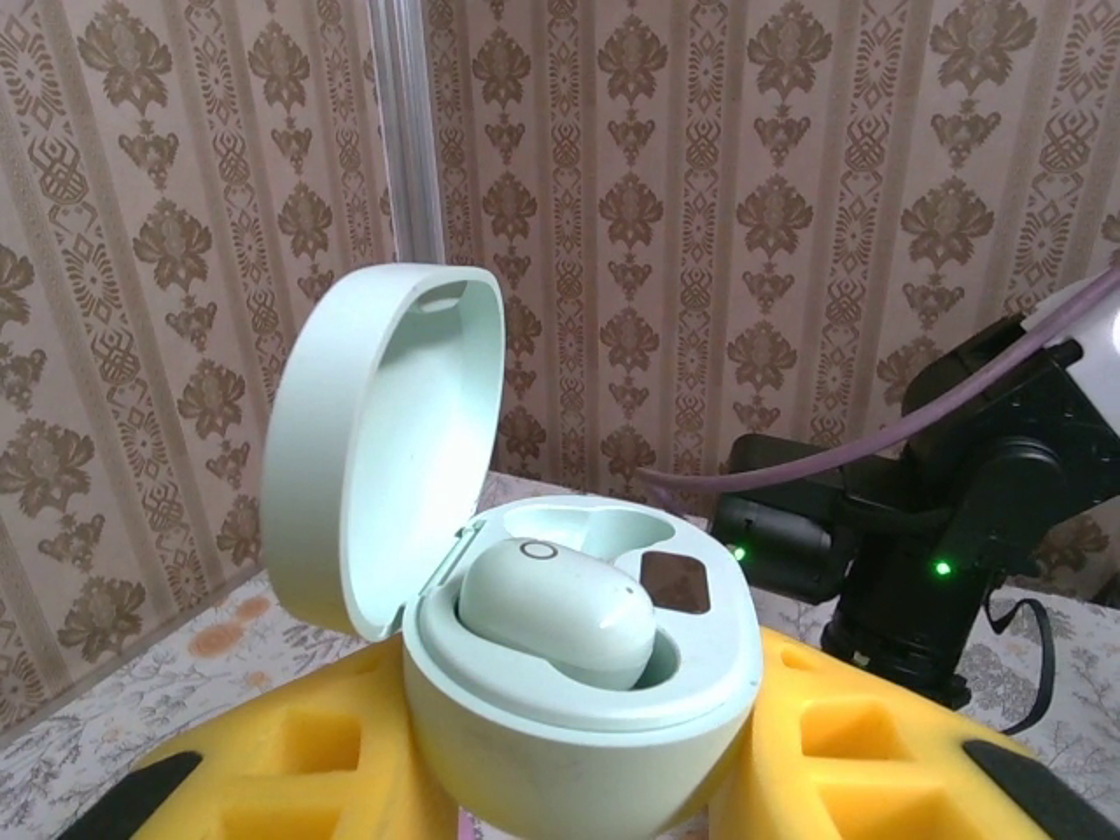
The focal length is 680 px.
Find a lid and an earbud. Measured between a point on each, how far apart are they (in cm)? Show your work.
Lid: pixel (382, 424), depth ~ 8.9 cm
Earbud: pixel (543, 599), depth ~ 6.6 cm
Offset across the image ~ 2.8 cm
Depth offset = 8.9 - 6.6 = 2.3 cm
Straight-line distance = sqrt(offset across the image**2 + depth offset**2) = sqrt(2.8**2 + 2.3**2) = 3.6 cm
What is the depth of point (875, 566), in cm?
30.6
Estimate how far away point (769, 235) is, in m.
0.630
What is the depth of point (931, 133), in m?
0.544
